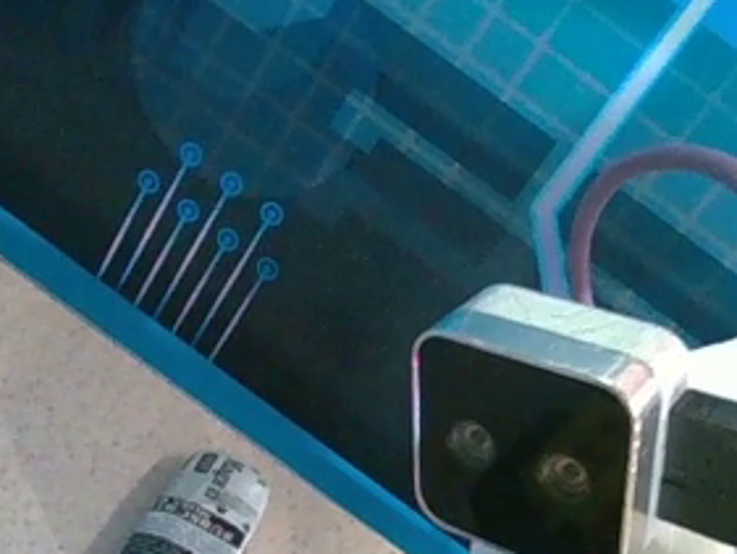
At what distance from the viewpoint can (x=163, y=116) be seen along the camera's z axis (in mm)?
754

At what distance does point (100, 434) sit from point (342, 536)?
18.0 centimetres

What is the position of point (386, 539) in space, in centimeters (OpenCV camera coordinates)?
(1.4, 19.2, 73.6)

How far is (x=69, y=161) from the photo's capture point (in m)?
0.791

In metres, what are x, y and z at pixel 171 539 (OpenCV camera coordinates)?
(-0.112, 0.150, 0.579)

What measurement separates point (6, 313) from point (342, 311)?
0.773 feet

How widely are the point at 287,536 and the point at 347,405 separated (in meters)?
0.133

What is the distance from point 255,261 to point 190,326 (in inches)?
3.32

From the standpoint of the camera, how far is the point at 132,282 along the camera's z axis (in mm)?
810

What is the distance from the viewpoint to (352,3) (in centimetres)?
68.3

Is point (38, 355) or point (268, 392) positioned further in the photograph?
point (268, 392)

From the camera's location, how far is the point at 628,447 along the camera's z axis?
0.157 m

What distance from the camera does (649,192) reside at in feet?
2.174

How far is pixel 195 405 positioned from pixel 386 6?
30.9 centimetres

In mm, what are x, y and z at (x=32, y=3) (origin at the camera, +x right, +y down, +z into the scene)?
(-241, -195, 757)

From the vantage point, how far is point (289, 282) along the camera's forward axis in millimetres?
766

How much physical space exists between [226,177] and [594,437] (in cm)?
61.7

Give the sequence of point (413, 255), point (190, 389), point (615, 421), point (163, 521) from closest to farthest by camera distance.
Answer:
point (615, 421) < point (163, 521) < point (413, 255) < point (190, 389)

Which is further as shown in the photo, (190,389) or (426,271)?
(190,389)

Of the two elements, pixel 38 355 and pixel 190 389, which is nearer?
pixel 38 355

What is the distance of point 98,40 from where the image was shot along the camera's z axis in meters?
0.751

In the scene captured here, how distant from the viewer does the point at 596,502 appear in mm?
165

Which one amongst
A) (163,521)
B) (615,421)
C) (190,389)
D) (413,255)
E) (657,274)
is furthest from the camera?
(190,389)
